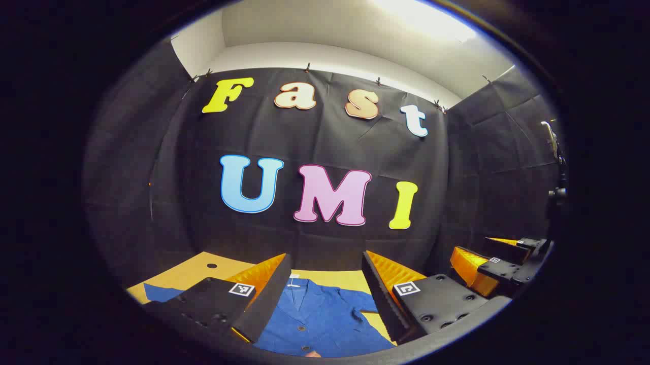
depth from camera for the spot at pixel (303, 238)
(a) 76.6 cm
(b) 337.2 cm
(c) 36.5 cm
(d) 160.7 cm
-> (a) 76.6 cm
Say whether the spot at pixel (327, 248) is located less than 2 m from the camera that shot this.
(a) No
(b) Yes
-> (b) Yes
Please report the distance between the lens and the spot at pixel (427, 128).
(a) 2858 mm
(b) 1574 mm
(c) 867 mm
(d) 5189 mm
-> (c) 867 mm
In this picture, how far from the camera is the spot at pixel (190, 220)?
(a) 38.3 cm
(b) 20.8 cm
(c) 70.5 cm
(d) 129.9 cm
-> (c) 70.5 cm
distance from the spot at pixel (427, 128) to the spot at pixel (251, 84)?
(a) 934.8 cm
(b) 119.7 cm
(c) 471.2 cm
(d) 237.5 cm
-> (b) 119.7 cm
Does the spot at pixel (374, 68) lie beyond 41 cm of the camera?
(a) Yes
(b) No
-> (a) Yes
